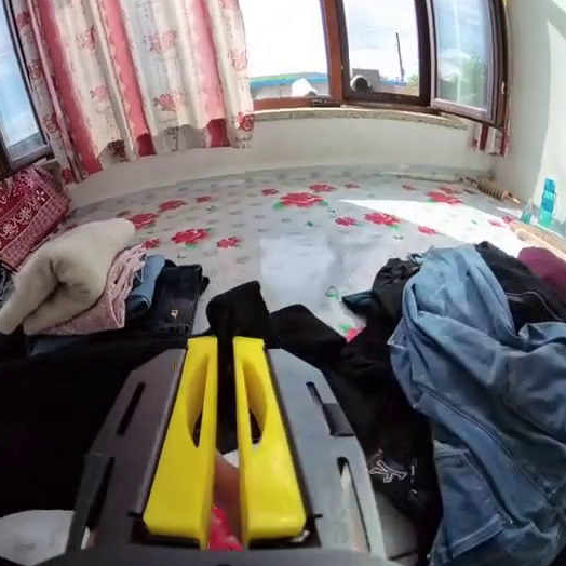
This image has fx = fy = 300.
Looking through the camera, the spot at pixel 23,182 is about one hundred ten centimetres away.
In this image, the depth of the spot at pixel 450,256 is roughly fifty-seven centimetres.
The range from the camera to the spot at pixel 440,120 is one hundred fifty-five centimetres.
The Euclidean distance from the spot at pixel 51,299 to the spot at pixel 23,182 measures one hundred seventeen centimetres.
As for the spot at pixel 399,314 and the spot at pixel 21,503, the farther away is the spot at pixel 399,314.
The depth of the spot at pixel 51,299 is forty-six centimetres.
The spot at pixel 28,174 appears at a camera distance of one hundred fifteen centimetres.
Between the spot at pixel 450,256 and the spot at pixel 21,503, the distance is eighty-eight centimetres.
